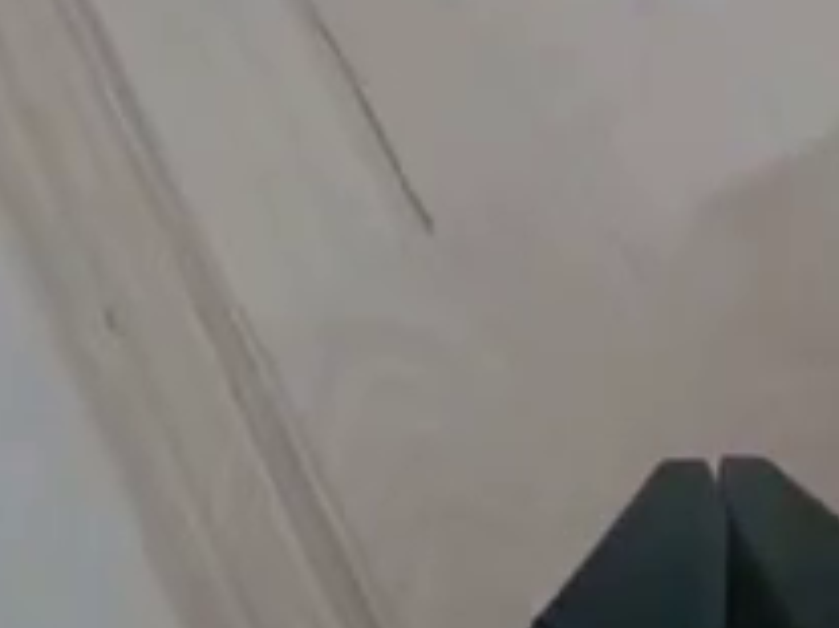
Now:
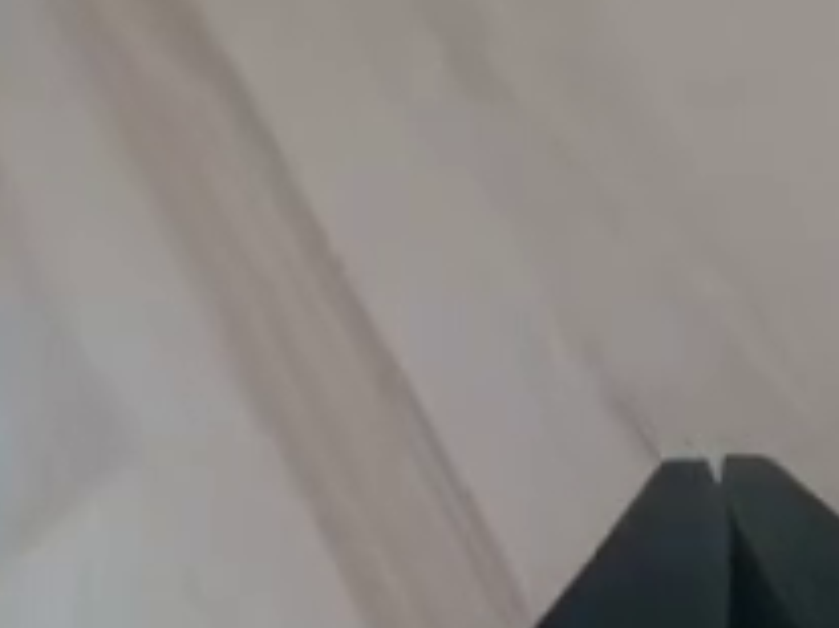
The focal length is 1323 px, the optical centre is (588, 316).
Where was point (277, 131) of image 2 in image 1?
out of view
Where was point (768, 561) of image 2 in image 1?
on the gripper
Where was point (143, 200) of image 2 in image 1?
out of view
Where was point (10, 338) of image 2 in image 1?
out of view
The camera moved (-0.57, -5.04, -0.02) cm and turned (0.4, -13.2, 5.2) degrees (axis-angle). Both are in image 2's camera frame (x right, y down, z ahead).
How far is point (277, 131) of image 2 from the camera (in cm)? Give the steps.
In image 1: out of view, so can't triangulate
Depth by eye ~ 19.9 cm
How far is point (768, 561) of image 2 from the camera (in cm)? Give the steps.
In image 1: it moves with the camera, so can't triangulate
Depth by eye ~ 8.5 cm
